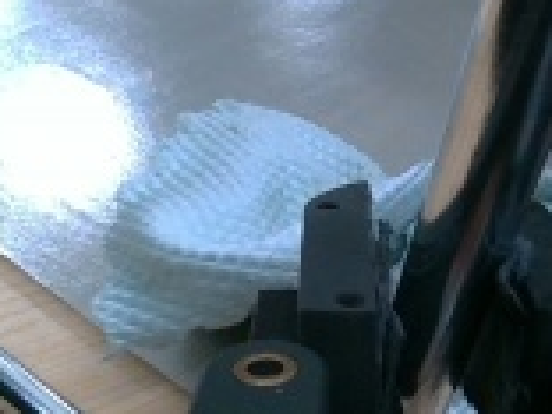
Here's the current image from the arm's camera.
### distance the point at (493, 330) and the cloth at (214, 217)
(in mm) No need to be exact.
Just about 76 mm.

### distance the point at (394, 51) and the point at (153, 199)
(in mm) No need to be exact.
Just about 188 mm.

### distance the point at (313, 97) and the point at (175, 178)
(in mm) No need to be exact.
Just about 129 mm.

